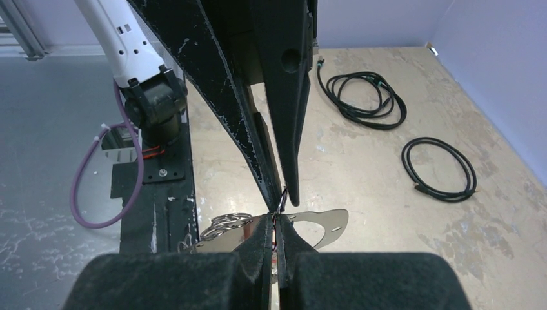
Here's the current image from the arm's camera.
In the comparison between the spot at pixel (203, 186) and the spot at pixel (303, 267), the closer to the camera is the spot at pixel (303, 267).
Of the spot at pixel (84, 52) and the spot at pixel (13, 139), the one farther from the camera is the spot at pixel (84, 52).
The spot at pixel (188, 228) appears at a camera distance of 43.8 cm.
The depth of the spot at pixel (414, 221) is 49.9 cm.
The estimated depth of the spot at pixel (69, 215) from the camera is 42.2 cm.
